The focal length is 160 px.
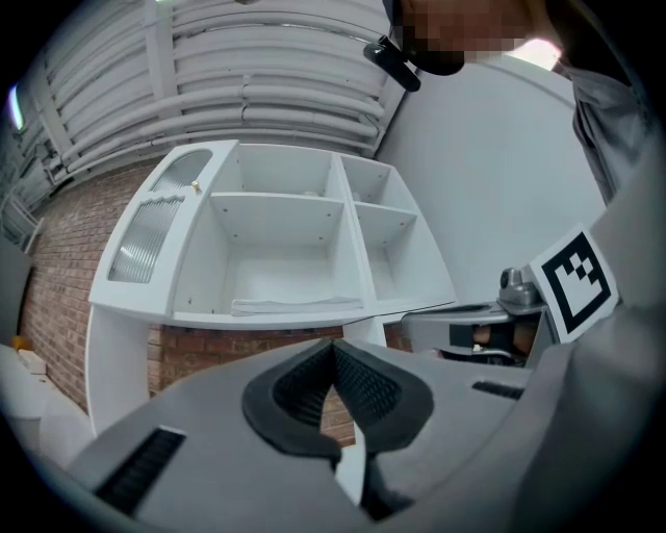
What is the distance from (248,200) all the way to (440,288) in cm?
62.0

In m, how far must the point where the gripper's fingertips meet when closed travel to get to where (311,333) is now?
0.493

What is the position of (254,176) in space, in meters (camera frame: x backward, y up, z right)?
(-0.599, 0.389, -0.340)

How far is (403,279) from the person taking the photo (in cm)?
59.8

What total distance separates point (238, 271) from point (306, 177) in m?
0.492

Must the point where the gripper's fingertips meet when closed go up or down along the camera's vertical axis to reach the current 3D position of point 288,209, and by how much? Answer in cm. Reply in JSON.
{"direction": "up", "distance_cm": 21.5}

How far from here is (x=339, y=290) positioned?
483 millimetres

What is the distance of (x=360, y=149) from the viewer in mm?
1145

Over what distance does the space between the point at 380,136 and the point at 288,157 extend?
0.906 m

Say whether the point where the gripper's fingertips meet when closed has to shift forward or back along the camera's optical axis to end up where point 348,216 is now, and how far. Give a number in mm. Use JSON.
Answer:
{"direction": "forward", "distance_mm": 310}

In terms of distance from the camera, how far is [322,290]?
22.13 inches

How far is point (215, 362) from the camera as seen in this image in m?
0.419

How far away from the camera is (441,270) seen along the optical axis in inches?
16.91

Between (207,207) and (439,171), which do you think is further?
(439,171)

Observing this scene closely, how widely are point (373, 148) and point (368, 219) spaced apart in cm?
99.8

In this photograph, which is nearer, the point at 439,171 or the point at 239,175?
the point at 239,175

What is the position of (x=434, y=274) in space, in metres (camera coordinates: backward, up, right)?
(-0.453, -0.032, 0.332)

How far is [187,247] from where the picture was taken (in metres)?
0.271

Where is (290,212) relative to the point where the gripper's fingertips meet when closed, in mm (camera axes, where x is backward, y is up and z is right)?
(-343, 210, -131)

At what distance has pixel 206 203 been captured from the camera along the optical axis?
332 mm

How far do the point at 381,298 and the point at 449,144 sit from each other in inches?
37.47

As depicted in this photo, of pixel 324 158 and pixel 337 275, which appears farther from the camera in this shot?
pixel 324 158

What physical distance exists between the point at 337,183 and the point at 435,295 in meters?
0.493

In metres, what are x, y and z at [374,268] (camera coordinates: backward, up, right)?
(-0.663, -0.015, 0.184)

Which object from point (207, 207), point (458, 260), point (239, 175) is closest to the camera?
point (207, 207)

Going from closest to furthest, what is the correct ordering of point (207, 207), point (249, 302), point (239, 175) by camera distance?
point (249, 302)
point (207, 207)
point (239, 175)

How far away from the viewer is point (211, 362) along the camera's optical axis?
414 millimetres
